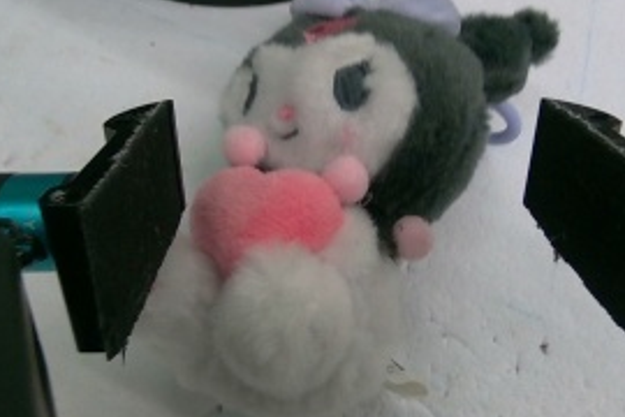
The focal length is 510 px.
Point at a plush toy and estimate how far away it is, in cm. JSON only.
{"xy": [359, 96], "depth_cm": 10.7}
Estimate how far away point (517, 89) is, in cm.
13.5
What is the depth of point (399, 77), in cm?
10.7
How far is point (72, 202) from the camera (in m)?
0.067
